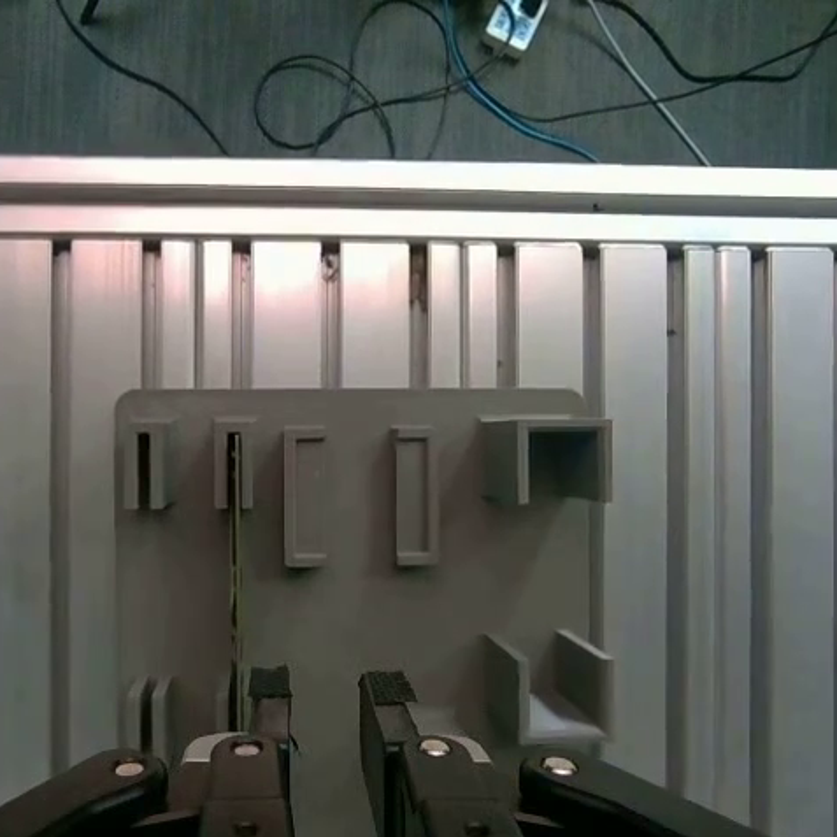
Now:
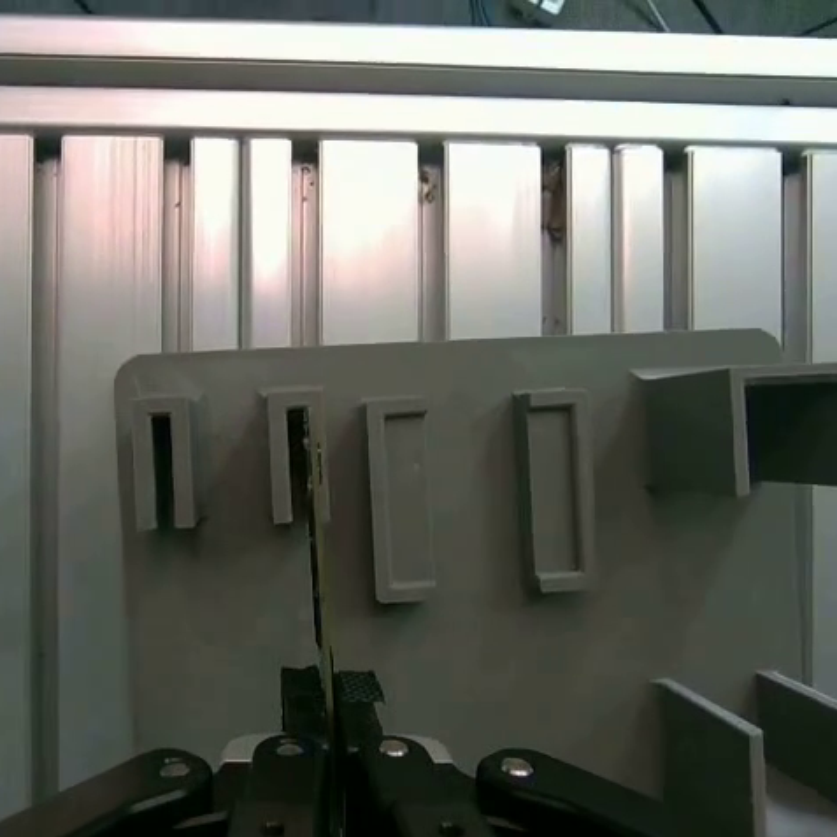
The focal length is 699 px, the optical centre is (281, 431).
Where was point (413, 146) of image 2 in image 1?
[317, 244]
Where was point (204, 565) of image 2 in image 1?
[169, 537]
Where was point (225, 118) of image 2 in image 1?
[185, 226]
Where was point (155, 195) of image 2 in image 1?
[136, 279]
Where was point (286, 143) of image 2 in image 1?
[228, 242]
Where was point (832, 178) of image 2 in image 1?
[620, 264]
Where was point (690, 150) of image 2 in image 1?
[517, 245]
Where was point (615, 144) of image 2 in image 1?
[462, 242]
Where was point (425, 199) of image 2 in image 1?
[329, 279]
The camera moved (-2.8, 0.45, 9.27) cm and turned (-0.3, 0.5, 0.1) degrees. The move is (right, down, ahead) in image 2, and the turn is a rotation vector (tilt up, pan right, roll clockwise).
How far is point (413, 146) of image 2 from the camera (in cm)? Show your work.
Same point in image 1: (317, 244)
Lens distortion: small
With the camera's turn undone = (317, 244) rotated by (0.3, -0.5, -0.1) degrees = (311, 240)
Parallax in x = 311 - 413 = -102 px
Pixels from centre = 311 - 281 = 30 px
Depth = (focal length * move right - pixels from centre * move ahead) / parallax = (699 * (-2.8) - 30 * 9.27) / (-102) = (-1957.2 - 278.1) / (-102) = -2235.3 / (-102) = 21.9 cm
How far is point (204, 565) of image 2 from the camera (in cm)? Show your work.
Same point in image 1: (169, 537)
Lens distortion: small
With the camera's turn undone = (169, 537) rotated by (0.3, -0.5, -0.1) degrees = (163, 534)
Parallax in x = 163 - 204 = -41 px
Pixels from centre = 163 - 281 = -118 px
Depth = (focal length * move right - pixels from centre * move ahead) / parallax = (699 * (-2.8) - (-118) * 9.27) / (-41) = (-1957.2 - (-1093.86)) / (-41) = -863.34 / (-41) = 21.1 cm
